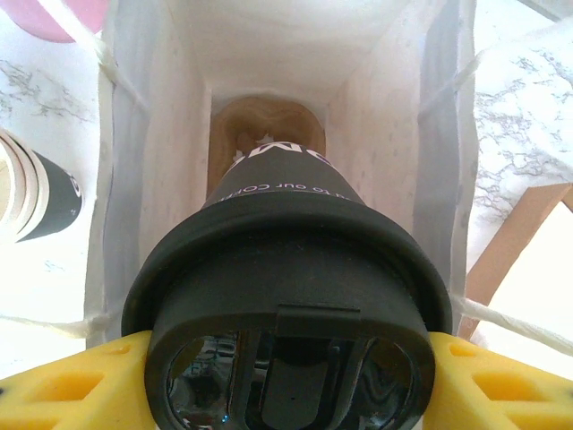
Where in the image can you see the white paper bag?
[170,134]

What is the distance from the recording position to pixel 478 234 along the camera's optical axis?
408 mm

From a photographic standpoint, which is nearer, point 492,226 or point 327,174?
point 327,174

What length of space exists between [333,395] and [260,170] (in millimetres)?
68

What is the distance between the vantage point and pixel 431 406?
79mm

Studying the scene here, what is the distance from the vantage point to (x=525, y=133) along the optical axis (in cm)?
42.1

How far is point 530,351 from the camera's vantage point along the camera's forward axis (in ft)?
1.30

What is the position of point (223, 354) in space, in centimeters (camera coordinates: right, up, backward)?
(-1.4, -3.0, -7.6)

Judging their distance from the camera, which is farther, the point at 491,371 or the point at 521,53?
the point at 521,53

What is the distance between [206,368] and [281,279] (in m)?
0.03

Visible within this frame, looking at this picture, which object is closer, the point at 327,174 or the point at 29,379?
the point at 29,379

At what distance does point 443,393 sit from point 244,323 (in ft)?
0.15

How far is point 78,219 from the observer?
0.34m

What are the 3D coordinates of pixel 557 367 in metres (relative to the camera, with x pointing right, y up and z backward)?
(0.312, -0.172, -0.402)

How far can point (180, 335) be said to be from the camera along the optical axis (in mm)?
68

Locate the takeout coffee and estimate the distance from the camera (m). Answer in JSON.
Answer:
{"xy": [286, 296], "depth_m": 0.066}

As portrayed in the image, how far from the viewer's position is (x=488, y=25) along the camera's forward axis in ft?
1.37

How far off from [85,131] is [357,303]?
359 millimetres

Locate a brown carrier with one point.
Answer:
(260,125)

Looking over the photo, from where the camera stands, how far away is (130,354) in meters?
0.08
